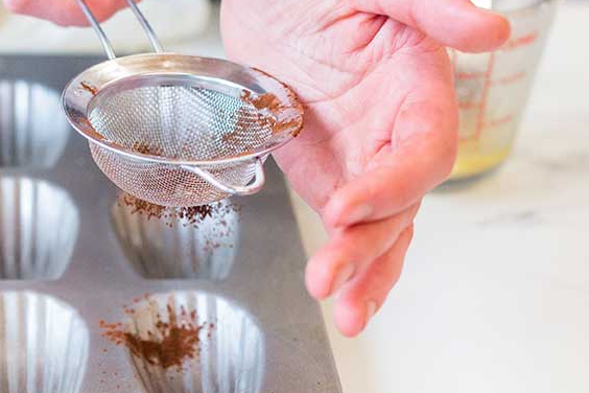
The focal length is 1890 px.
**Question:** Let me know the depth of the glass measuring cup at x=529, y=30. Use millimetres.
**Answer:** 729

